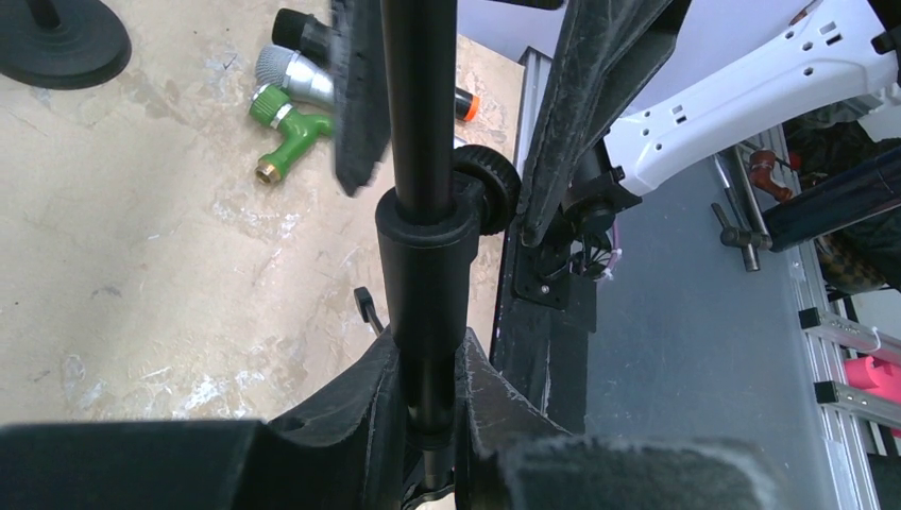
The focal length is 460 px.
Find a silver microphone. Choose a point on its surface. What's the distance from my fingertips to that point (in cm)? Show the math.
Where the fingertips would meet: at (433, 334), depth ≈ 14.8 cm
Silver microphone: at (286, 69), depth ≈ 44.9 cm
Ahead = object depth - fingertip depth = 44.9 - 14.8 = 30.1 cm
Right of the fingertips ≈ -16.2 cm
Down from the fingertips ≈ -21.1 cm
Total distance = sqrt(ahead^2 + right^2 + down^2) = sqrt(30.1^2 + (-16.2)^2 + (-21.1)^2) = 40.2 cm
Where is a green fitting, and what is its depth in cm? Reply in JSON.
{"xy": [273, 112], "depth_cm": 44.1}
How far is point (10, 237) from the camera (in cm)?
34.2
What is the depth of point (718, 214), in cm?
71.3
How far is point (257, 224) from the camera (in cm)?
42.3
